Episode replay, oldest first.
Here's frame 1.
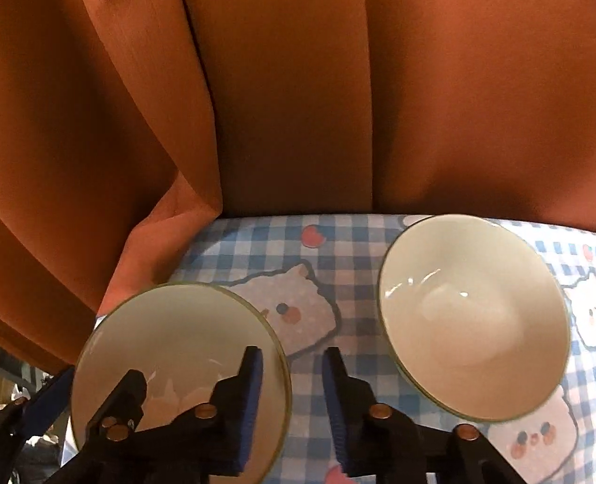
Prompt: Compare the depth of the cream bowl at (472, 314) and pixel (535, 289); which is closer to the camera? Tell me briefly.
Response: Pixel (535, 289) is in front.

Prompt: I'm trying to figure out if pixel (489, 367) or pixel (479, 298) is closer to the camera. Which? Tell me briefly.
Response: Pixel (489, 367) sits closer.

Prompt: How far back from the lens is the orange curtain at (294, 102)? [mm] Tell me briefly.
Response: It's about 165 mm away.

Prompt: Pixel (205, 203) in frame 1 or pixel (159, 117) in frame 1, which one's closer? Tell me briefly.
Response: pixel (159, 117) in frame 1

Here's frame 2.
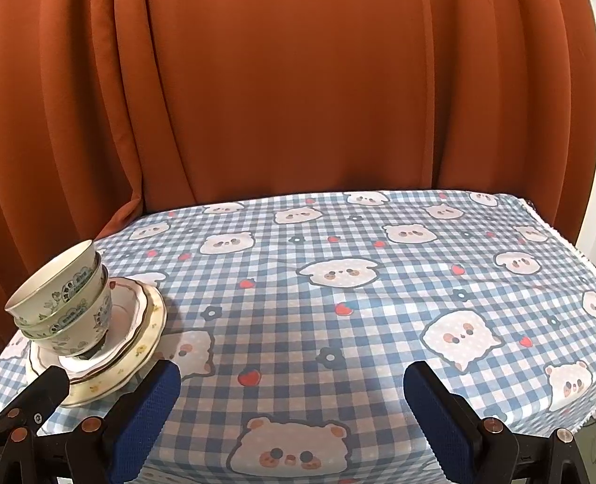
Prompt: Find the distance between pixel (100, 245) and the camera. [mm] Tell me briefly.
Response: Looks like 557 mm.

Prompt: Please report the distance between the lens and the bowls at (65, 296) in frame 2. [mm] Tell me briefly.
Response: The camera is 191 mm from the bowls at (65, 296) in frame 2.

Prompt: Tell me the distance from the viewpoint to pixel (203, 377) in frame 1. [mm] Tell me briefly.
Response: Pixel (203, 377) in frame 1 sits about 152 mm away.

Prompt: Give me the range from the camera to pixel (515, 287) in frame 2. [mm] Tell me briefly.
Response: Roughly 347 mm.

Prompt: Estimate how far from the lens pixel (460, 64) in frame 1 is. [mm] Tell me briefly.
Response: It's about 140 mm away.

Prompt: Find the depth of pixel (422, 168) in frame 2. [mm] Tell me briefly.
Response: It's roughly 659 mm from the lens.

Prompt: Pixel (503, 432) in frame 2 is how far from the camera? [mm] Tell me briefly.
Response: It's 57 mm away.

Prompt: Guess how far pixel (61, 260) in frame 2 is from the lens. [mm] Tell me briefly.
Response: Roughly 260 mm from the viewpoint.

